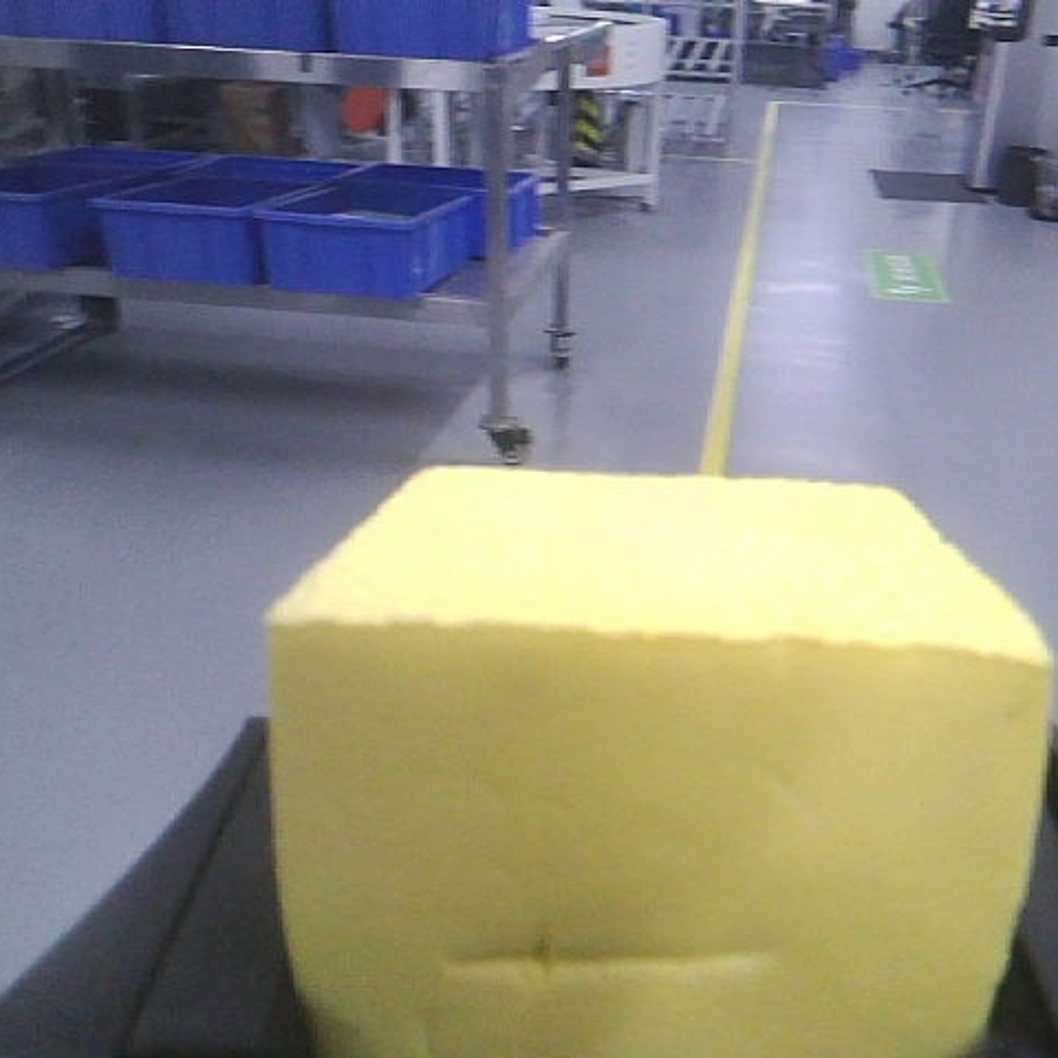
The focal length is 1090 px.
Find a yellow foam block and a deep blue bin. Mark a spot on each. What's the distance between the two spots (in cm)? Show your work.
Yellow foam block: pixel (657, 765), depth: about 7.4 cm
Deep blue bin: pixel (468, 181), depth: about 276.9 cm
Difference across the image: about 91.2 cm
Depth difference = 276.9 - 7.4 = 269.5 cm
Distance = sqrt(difference across the image^2 + depth difference^2) = sqrt(91.2^2 + 269.5^2) = 284.5 cm
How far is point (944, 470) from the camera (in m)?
2.539
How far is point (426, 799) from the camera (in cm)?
7.4
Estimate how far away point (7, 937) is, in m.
1.271
